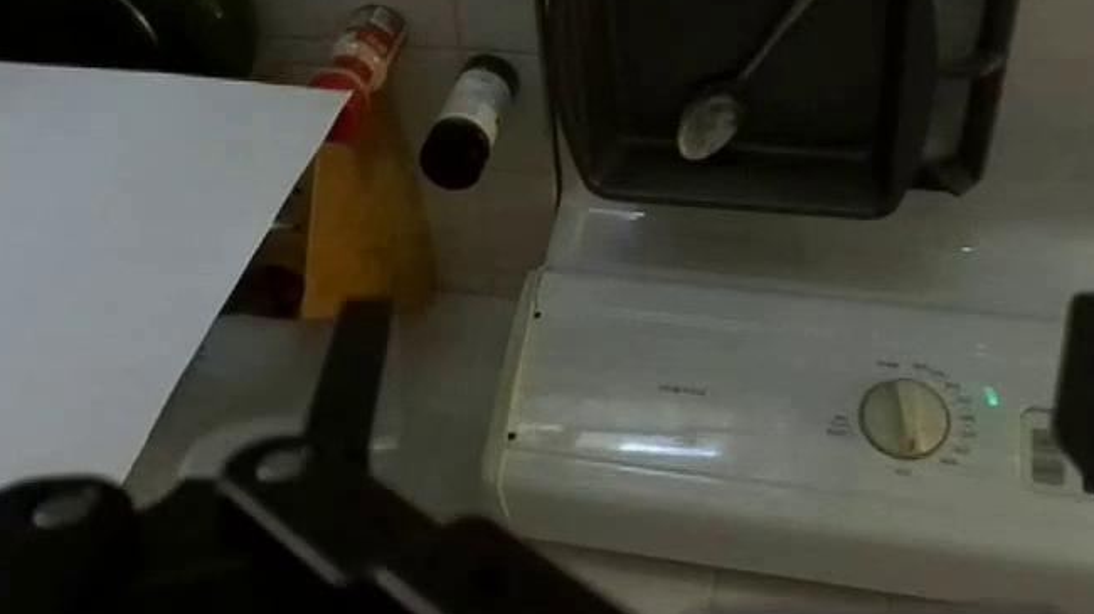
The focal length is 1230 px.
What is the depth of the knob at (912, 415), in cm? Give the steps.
True size ~ 5.7 cm
Opposite edges: (864, 432), (946, 405)
Size in pixels = sqrt((946 - 864)**2 + (432 - 405)**2) = 86 px
Distance from the camera = focal length * true size / size in pixels = 1230 * 5.7 / 86 = 81.5 cm
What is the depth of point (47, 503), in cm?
10.6
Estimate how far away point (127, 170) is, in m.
0.69
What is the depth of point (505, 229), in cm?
101.9
